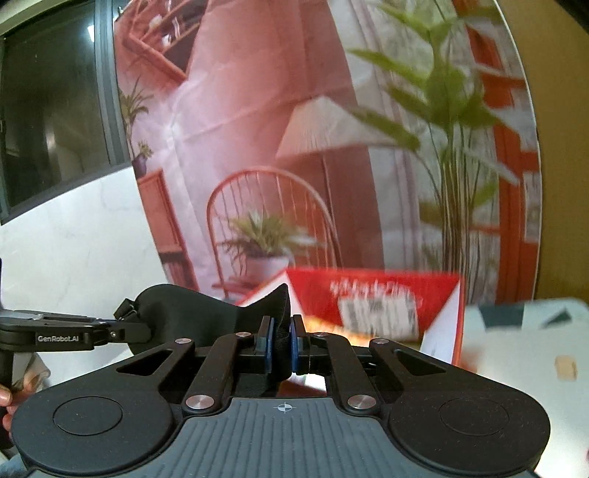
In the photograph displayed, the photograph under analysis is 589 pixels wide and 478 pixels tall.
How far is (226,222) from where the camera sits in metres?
0.80

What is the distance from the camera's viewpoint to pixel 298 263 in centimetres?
74.3

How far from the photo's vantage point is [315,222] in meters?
0.67

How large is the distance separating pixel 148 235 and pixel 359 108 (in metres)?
1.04

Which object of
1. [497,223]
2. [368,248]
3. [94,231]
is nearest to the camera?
[497,223]

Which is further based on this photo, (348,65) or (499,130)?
(348,65)

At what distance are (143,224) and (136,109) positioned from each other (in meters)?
0.53

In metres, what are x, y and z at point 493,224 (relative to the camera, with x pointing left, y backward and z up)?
(-0.450, -0.453, 0.069)

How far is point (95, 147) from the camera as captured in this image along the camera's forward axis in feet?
3.57

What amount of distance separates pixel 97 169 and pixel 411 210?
54.10 inches

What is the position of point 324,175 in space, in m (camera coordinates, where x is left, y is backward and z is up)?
(-0.098, -0.610, 0.189)

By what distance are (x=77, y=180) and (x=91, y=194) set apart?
136 millimetres

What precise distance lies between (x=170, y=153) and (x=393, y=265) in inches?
29.45

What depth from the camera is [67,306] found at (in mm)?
1013

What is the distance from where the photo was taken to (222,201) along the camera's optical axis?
78.1 centimetres

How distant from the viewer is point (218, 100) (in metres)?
0.65

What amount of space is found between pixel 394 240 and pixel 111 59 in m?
1.62

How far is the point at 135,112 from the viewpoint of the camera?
812 mm

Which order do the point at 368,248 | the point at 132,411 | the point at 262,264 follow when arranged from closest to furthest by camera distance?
the point at 132,411, the point at 368,248, the point at 262,264

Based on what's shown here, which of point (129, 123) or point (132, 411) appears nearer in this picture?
point (132, 411)

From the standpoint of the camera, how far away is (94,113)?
1040 millimetres

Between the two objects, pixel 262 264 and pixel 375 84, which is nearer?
pixel 375 84

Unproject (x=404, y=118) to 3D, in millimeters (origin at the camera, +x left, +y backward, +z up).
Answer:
(-252, -472, 284)
